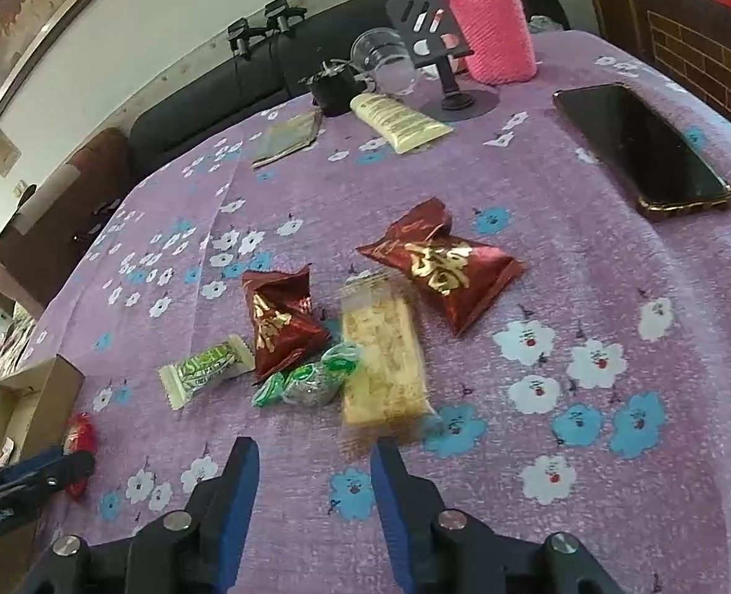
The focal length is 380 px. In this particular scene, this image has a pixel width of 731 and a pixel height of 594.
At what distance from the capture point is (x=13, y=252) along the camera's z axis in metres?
0.934

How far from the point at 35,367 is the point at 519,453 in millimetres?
416

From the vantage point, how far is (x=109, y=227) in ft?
1.877

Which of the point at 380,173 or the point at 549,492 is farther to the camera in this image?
the point at 380,173

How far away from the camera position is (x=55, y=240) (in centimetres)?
111.8

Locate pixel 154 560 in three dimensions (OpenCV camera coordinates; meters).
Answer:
(-0.040, 0.050, 0.052)

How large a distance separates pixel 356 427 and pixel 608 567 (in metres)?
0.116

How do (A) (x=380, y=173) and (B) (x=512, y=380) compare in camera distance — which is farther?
(A) (x=380, y=173)

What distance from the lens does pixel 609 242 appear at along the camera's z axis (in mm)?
168

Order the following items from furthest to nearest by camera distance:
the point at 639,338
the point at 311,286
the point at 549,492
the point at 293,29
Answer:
the point at 293,29 → the point at 311,286 → the point at 639,338 → the point at 549,492

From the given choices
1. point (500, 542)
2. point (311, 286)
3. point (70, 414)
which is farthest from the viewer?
point (70, 414)

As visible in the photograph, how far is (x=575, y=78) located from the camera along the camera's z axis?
11.39 inches

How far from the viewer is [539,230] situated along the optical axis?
193mm

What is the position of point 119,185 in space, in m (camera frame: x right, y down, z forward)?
(-1.122, -0.568, 1.462)

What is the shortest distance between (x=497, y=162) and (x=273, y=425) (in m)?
0.221

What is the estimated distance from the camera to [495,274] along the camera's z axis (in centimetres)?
17.8

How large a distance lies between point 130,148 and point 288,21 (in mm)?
925

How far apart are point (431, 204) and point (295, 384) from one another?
115mm

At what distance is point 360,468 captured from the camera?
146 millimetres

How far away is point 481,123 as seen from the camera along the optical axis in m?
0.295

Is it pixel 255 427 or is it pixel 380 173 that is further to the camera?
pixel 380 173

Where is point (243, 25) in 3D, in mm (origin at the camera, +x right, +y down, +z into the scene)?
(-430, -1112, 1186)

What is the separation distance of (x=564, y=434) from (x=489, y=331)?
0.191 feet
